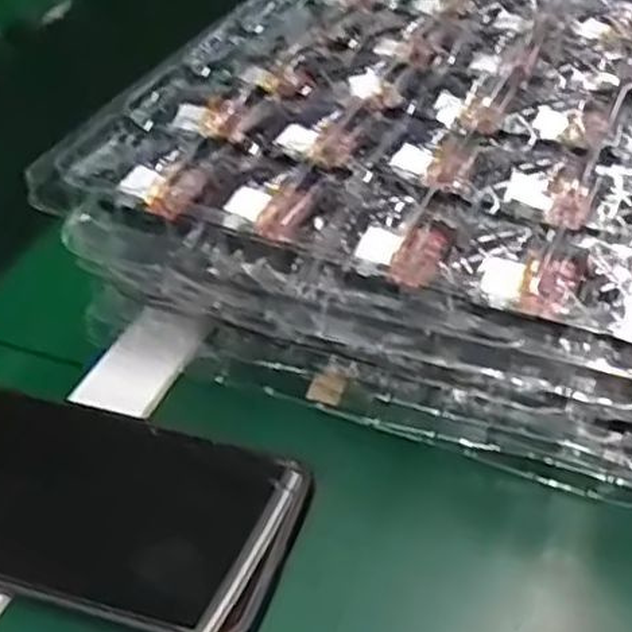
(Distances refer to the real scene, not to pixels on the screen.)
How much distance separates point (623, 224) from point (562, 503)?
0.381 feet

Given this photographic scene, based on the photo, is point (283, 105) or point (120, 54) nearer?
point (283, 105)

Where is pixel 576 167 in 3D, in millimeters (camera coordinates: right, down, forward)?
(111, -63, 343)

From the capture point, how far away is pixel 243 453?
36.9 cm

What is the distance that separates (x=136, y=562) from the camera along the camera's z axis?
339 mm

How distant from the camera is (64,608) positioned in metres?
0.339

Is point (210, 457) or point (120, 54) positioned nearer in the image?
point (210, 457)

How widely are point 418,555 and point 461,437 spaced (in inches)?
1.92

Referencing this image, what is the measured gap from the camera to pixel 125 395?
0.395 m

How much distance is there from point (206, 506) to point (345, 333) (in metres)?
0.086

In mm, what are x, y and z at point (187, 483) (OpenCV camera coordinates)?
(-49, 65, 357)

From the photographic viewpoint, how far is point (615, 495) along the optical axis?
33.6 cm

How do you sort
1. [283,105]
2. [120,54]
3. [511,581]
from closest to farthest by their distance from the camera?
[511,581] → [283,105] → [120,54]

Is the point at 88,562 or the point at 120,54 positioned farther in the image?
the point at 120,54

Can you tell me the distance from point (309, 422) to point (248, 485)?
37 mm

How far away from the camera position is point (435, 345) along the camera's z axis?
1.100ft

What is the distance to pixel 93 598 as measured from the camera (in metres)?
0.335

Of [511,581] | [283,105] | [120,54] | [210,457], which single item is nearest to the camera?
[511,581]

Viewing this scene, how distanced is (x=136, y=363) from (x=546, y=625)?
8.15 inches

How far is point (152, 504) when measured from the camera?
35.1 cm

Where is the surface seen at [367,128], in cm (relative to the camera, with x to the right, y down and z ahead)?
(2.4, -8.8, 38.6)

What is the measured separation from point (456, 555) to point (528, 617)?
0.035 m

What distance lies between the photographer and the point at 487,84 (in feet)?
1.272
